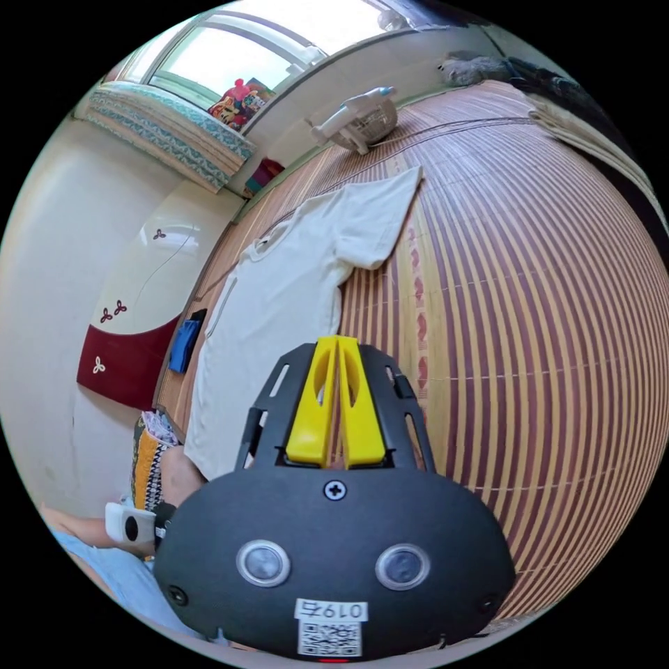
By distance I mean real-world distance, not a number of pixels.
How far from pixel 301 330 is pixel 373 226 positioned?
0.596ft

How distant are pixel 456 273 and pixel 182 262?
1613 mm

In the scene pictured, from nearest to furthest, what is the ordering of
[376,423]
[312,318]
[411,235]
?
[376,423]
[411,235]
[312,318]

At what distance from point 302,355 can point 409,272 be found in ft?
0.519

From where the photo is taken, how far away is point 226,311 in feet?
1.709

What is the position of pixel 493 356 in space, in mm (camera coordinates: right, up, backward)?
(118, -13, -119)

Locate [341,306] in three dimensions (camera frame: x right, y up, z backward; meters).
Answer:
(0.007, 0.042, -0.249)

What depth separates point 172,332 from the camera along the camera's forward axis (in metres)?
1.008

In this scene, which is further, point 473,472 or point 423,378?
point 423,378

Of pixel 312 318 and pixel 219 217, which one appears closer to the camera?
pixel 312 318

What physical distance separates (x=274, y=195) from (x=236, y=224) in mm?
670

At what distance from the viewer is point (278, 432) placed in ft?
0.209

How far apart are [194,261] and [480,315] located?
1644 millimetres

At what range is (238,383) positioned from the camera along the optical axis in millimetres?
350

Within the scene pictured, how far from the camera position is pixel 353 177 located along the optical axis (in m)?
0.386

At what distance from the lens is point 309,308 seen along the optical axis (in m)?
0.278

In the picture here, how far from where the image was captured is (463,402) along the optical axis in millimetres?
124

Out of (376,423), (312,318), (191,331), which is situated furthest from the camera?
(191,331)

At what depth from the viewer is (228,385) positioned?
37.6 centimetres

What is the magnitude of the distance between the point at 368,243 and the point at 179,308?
4.501 ft

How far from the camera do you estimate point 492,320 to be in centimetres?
12.6

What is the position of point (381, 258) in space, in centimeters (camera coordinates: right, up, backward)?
(5.3, 9.4, -21.5)

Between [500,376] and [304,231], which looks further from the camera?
[304,231]
